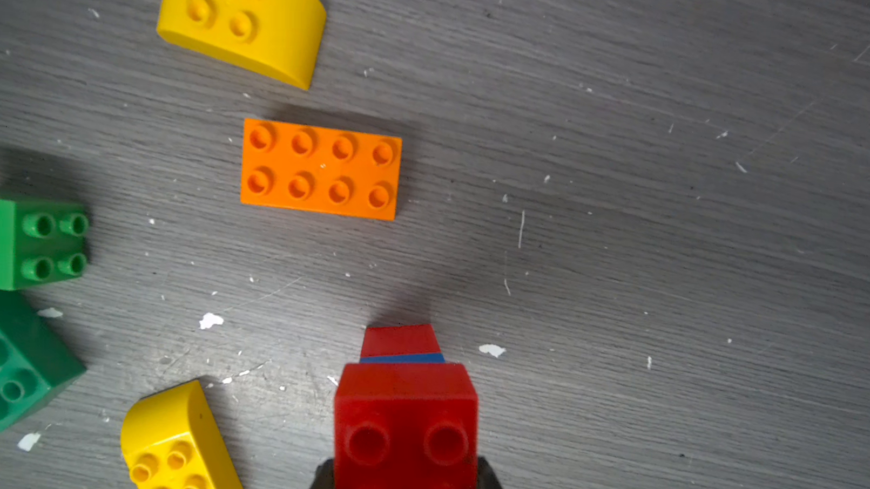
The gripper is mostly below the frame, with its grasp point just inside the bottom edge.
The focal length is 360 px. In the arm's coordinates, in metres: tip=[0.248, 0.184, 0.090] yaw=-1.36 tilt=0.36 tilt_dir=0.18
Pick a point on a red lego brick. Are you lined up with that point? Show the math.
Red lego brick: at (404, 408)
Going straight down, the gripper lands at: (411, 476)
Error right in the picture ≈ -0.002 m
Error up in the picture ≈ 0.026 m
Picture right, in the arm's axes = (cos(yaw), sin(yaw)) = (cos(-1.36), sin(-1.36)) = (0.209, -0.978)
Picture up, in the arm's axes = (-sin(yaw), cos(yaw)) = (0.978, 0.209)
Move = error right × picture right + error up × picture up = -0.002 × (0.209, -0.978) + 0.026 × (0.978, 0.209) = (0.025, 0.007) m
Target = tip + move = (0.248, 0.184) + (0.025, 0.007) = (0.273, 0.191) m
Distance to move = √(0.025² + 0.007²) = 0.026 m
Lined up (within 0.02 m)? 0.026 ≥ 0.02, so no
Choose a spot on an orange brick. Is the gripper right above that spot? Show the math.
Orange brick: at (310, 168)
Going straight down, the gripper lands at: (411, 476)
Error right in the picture ≈ -0.040 m
Error up in the picture ≈ 0.081 m
Picture right, in the arm's axes = (cos(yaw), sin(yaw)) = (cos(-1.36), sin(-1.36)) = (0.209, -0.978)
Picture up, in the arm's axes = (-sin(yaw), cos(yaw)) = (0.978, 0.209)
Move = error right × picture right + error up × picture up = -0.040 × (0.209, -0.978) + 0.081 × (0.978, 0.209) = (0.071, 0.056) m
Target = tip + move = (0.248, 0.184) + (0.071, 0.056) = (0.319, 0.240) m
Distance to move = √(0.071² + 0.056²) = 0.090 m
Lined up (within 0.02 m)? 0.090 ≥ 0.02, so no
